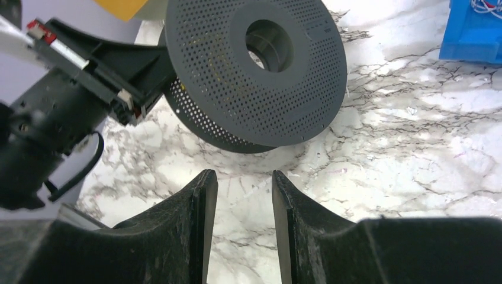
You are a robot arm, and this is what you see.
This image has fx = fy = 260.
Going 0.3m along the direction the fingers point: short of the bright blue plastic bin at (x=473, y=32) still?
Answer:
No.
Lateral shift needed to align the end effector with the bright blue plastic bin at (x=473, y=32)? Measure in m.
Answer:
Right 0.206m.
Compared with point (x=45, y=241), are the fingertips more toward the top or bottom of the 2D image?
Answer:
Top.
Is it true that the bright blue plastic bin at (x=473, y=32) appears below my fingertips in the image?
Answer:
No.
